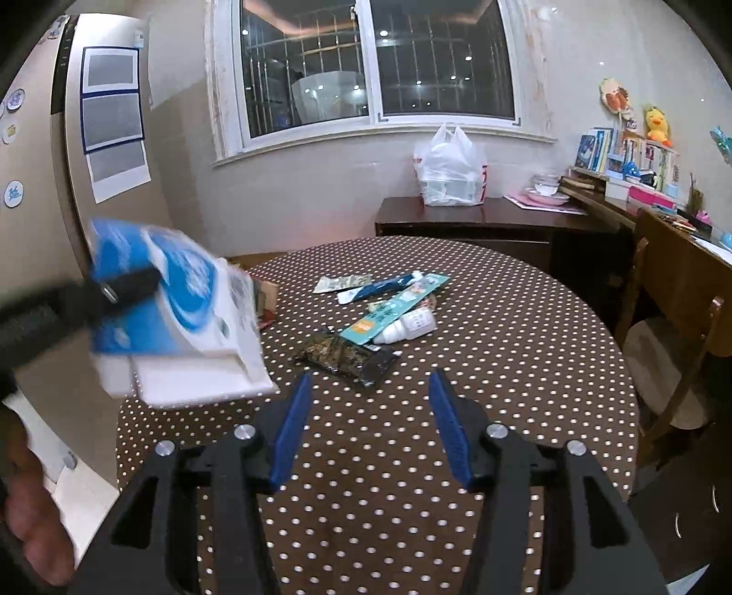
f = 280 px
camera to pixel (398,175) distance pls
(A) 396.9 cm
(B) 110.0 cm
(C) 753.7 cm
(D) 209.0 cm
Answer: (B)
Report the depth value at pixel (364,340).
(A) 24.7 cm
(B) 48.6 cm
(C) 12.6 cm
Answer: (A)
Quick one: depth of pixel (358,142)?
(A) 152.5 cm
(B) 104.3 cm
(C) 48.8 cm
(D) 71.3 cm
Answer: (B)
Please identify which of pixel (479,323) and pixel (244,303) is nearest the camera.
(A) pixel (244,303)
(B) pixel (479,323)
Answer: (A)
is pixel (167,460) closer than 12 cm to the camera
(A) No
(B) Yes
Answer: (B)
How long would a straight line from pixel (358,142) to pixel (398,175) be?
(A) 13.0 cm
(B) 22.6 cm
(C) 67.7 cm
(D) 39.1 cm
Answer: (B)
